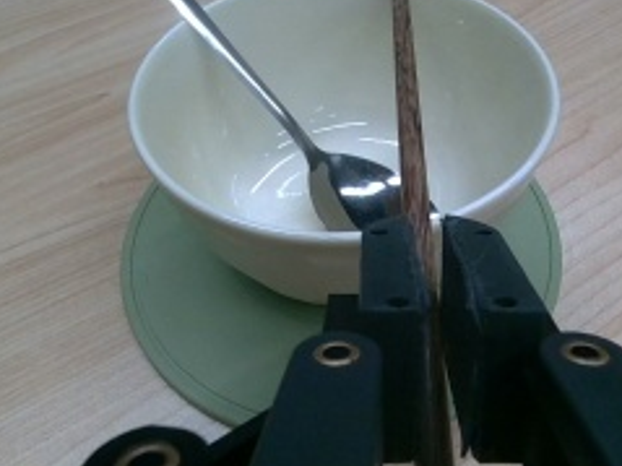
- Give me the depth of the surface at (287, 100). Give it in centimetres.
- I'd say 21.7 cm.
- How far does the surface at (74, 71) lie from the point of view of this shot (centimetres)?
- It's 29.4 cm away.
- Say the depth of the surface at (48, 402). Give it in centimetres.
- The camera is 18.3 cm from the surface at (48, 402).
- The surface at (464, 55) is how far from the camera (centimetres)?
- I'd say 19.2 cm.
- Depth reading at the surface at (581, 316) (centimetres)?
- About 18.4 cm from the camera.
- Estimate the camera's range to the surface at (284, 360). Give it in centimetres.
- About 18.0 cm from the camera.
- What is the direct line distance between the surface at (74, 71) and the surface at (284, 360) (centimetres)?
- Roughly 19.8 cm in a straight line.
